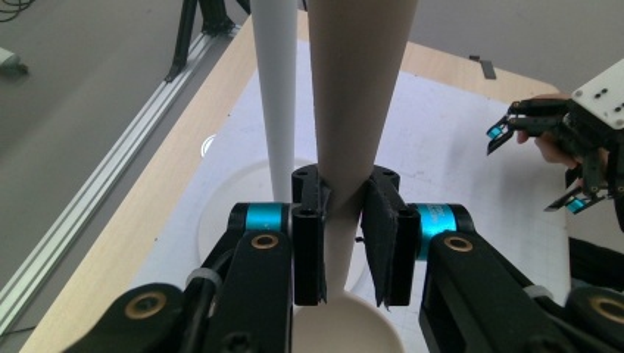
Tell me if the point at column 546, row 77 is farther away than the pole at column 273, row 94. yes
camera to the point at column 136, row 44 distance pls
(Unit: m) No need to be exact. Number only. 1.33
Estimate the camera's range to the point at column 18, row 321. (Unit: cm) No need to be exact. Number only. 88
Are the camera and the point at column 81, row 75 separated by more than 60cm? yes
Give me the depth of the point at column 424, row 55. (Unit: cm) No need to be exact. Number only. 58
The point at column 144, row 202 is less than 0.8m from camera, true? yes
